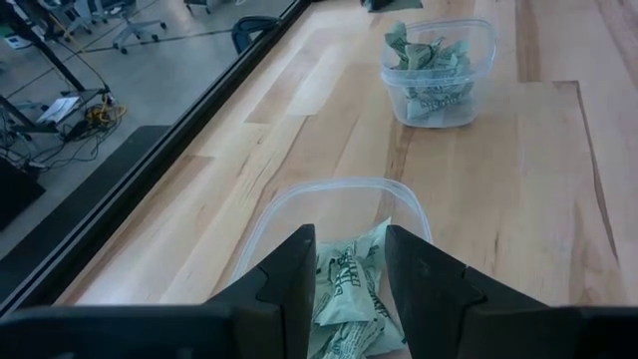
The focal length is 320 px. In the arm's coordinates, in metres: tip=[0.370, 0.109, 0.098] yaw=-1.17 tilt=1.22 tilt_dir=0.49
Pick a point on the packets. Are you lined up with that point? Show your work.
Packets: at (343, 293)
Where the gripper would land if lowered vertically: (377, 323)
Gap right in the picture ≈ -0.013 m
Gap up in the picture ≈ 0.011 m
Picture right, in the arm's axes = (cos(yaw), sin(yaw)) = (cos(-1.17), sin(-1.17)) = (0.390, -0.921)
Picture up, in the arm's axes = (-sin(yaw), cos(yaw)) = (0.921, 0.390)
Move = gap right × picture right + gap up × picture up = -0.013 × (0.390, -0.921) + 0.011 × (0.921, 0.390) = (0.005, 0.016) m
Target = tip + move = (0.370, 0.109) + (0.005, 0.016) = (0.375, 0.125) m
Distance to move = √(0.005² + 0.016²) = 0.017 m
Lined up (within 0.02 m)? 0.017 < 0.02, so yes
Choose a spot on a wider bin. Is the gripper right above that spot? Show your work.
Wider bin: at (339, 215)
Where the gripper would land if lowered vertically: (377, 323)
Gap right in the picture ≈ -0.018 m
Gap up in the picture ≈ 0.090 m
Picture right, in the arm's axes = (cos(yaw), sin(yaw)) = (cos(-1.17), sin(-1.17)) = (0.390, -0.921)
Picture up, in the arm's axes = (-sin(yaw), cos(yaw)) = (0.921, 0.390)
Move = gap right × picture right + gap up × picture up = -0.018 × (0.390, -0.921) + 0.090 × (0.921, 0.390) = (0.076, 0.052) m
Target = tip + move = (0.370, 0.109) + (0.076, 0.052) = (0.446, 0.161) m
Distance to move = √(0.076² + 0.052²) = 0.092 m
Lined up (within 0.02 m)? 0.092 ≥ 0.02, so no
